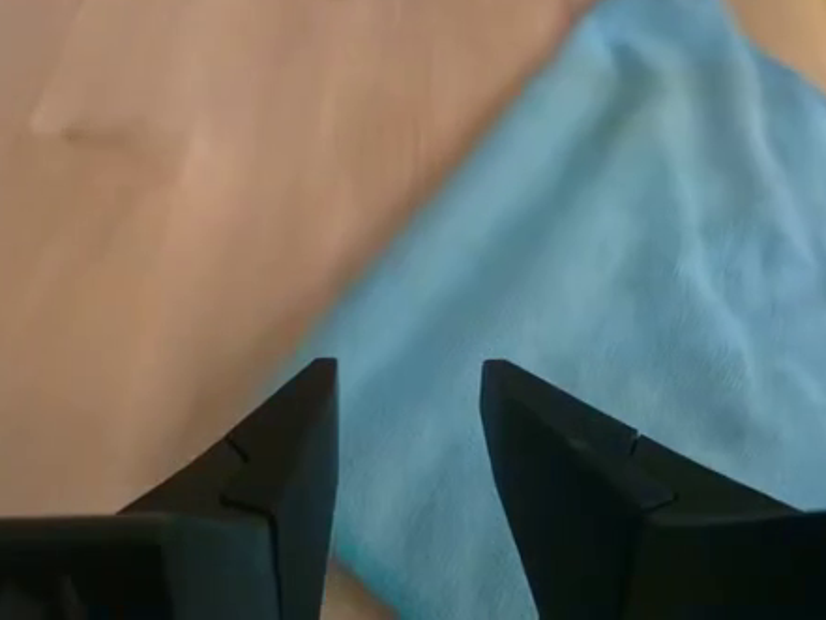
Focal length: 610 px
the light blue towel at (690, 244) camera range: 21 cm.
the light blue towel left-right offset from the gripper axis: Right by 10 cm.
